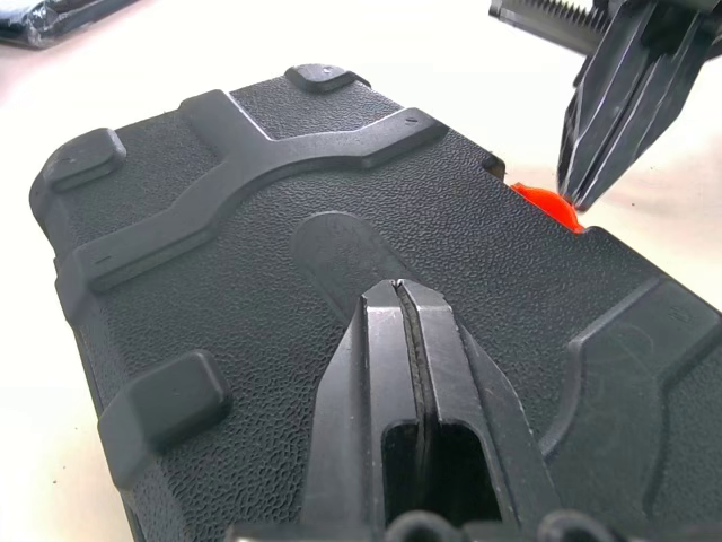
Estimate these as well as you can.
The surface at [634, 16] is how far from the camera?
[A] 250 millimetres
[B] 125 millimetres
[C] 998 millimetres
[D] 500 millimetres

B

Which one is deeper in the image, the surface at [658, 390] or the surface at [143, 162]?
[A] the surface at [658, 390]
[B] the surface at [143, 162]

B

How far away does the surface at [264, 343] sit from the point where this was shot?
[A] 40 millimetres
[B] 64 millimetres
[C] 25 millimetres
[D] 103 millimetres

D

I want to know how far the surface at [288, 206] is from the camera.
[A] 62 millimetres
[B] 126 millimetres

B

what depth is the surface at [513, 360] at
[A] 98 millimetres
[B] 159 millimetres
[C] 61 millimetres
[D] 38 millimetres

A

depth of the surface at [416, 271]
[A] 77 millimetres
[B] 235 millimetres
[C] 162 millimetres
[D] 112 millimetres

D

